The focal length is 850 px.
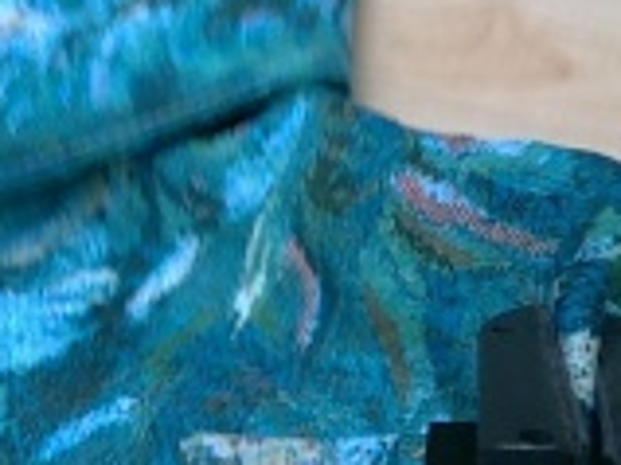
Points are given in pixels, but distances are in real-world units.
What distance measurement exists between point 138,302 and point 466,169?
0.061 meters

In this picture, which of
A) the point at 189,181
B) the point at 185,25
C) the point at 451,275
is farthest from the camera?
the point at 185,25

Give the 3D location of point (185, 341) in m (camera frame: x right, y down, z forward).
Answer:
(-0.020, 0.018, 0.147)

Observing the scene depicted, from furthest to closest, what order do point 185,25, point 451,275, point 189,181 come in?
point 185,25, point 189,181, point 451,275

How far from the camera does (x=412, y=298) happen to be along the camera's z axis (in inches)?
5.10

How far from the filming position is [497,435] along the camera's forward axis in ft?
0.245

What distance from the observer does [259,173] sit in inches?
5.85

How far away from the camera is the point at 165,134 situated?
0.529 feet

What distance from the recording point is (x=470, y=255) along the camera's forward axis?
12.2cm

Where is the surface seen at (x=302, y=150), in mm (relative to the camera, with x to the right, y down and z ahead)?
(-1, -13, 146)

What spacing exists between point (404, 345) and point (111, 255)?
6.1 cm

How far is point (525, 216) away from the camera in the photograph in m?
0.111

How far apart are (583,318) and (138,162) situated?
0.092 meters

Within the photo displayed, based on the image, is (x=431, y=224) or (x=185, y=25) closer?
(x=431, y=224)

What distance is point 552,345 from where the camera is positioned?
9.3 centimetres

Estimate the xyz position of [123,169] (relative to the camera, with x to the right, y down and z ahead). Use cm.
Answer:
(-3.3, -1.1, 16.6)

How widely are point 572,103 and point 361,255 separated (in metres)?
0.056

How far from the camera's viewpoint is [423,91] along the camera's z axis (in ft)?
0.563

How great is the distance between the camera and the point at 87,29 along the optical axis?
7.28 inches

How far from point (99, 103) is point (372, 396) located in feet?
0.259

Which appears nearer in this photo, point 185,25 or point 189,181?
point 189,181

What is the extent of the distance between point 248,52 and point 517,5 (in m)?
0.058
